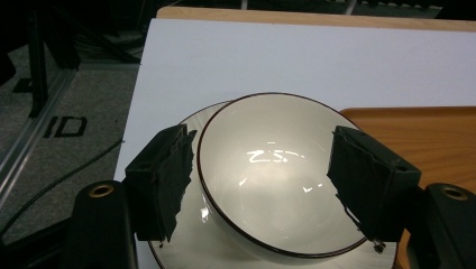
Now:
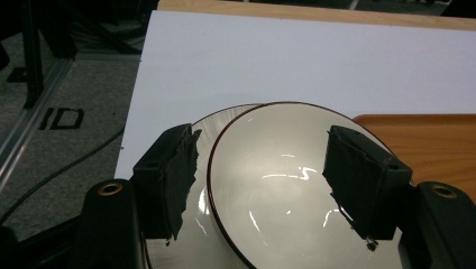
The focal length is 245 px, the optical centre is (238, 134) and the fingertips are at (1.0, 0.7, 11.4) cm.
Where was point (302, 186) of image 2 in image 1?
[289, 172]
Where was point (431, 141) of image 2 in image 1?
[415, 132]
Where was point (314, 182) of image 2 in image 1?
[303, 167]
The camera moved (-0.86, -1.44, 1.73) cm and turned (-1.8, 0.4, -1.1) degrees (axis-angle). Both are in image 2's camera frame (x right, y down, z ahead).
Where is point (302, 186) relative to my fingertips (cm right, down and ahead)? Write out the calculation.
Match in image 1: (289, 172)
Lens distortion: small
Without the rotation = (289, 172) rotated by (1.8, -0.4, 1.1) degrees = (286, 165)
Disparity in y = 165 - 186 = -21 px
Pixels from centre = 165 - 134 = 31 px
Depth = (focal length * move down - pixels from centre * move ahead) / disparity = (245 * (-1.44) - 31 * 1.73) / (-21) = (-352.8 - 53.63) / (-21) = -406.43 / (-21) = 19.4 cm
Right of the camera = (x - centre x) * depth / focal length = (302 - 238) * 19.4 / 245 = 5.1 cm
Down from the camera = (y - centre y) * depth / focal length = (186 - 134) * 19.4 / 245 = 4.1 cm
Offset = (right, down, depth) - fingertips = (5.1, 4.1, 19.4) - (1.0, 0.7, 11.4) = (4.1, 3.4, 8.0) cm
Between the fingers? no
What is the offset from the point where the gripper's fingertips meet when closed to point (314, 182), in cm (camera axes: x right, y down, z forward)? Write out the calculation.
Match in image 1: (303, 167)
Lens distortion: small
Without the rotation = (303, 167) rotated by (1.8, -0.4, 1.1) degrees = (300, 160)
Disparity in y = 160 - 182 = -22 px
Pixels from centre = 160 - 134 = 26 px
Depth = (focal length * move down - pixels from centre * move ahead) / disparity = (245 * (-1.44) - 26 * 1.73) / (-22) = (-352.8 - 44.98) / (-22) = -397.78 / (-22) = 18.1 cm
Right of the camera = (x - centre x) * depth / focal length = (314 - 238) * 18.1 / 245 = 5.6 cm
Down from the camera = (y - centre y) * depth / focal length = (182 - 134) * 18.1 / 245 = 3.5 cm
Offset = (right, down, depth) - fingertips = (5.6, 3.5, 18.1) - (1.0, 0.7, 11.4) = (4.6, 2.8, 6.7) cm
Between the fingers? no
